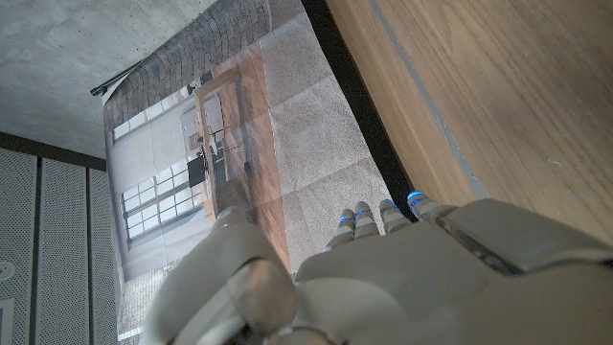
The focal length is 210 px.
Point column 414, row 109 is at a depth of 32.8 cm.
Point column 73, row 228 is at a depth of 106.1 cm.
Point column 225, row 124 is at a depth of 62.7 cm.
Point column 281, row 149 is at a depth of 55.9 cm.
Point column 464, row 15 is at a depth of 17.3 cm.
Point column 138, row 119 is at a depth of 73.6 cm.
